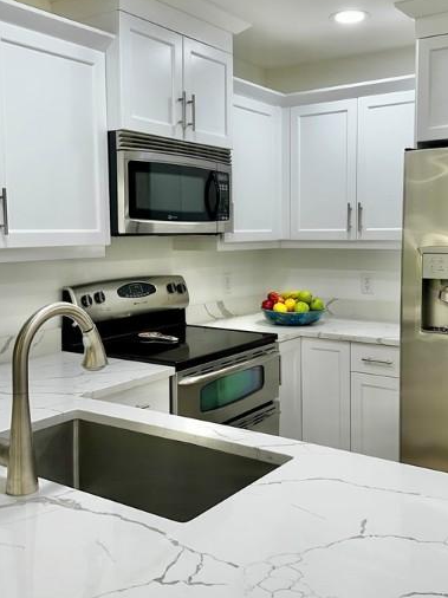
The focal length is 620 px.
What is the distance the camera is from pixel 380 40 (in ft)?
10.8

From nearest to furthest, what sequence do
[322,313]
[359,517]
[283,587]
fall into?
[283,587] < [359,517] < [322,313]

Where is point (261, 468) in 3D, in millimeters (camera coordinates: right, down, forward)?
(86, 379, 1412)

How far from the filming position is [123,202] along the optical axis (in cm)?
249

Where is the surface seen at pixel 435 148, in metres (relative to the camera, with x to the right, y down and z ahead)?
(0.91, -0.65, 2.61)

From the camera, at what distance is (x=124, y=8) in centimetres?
241

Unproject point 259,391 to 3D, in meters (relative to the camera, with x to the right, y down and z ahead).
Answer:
(0.17, 0.43, 2.88)

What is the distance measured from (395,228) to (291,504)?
94.3 inches

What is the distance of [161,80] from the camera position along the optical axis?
8.58ft

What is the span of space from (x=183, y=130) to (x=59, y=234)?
810mm

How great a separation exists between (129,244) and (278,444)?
1.83 m

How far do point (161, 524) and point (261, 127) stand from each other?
9.00ft

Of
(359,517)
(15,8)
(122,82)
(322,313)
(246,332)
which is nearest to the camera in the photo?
(359,517)

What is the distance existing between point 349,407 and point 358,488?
81.1 inches

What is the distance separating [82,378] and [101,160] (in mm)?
861

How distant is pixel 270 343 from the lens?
9.65 feet

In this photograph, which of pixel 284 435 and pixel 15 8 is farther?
pixel 284 435

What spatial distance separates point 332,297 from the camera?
12.6 feet

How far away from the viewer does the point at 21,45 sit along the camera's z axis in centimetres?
210

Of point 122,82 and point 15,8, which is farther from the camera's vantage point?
point 122,82

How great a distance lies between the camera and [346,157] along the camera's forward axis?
340cm

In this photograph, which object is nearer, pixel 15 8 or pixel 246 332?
pixel 15 8

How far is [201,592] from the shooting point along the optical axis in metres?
0.87
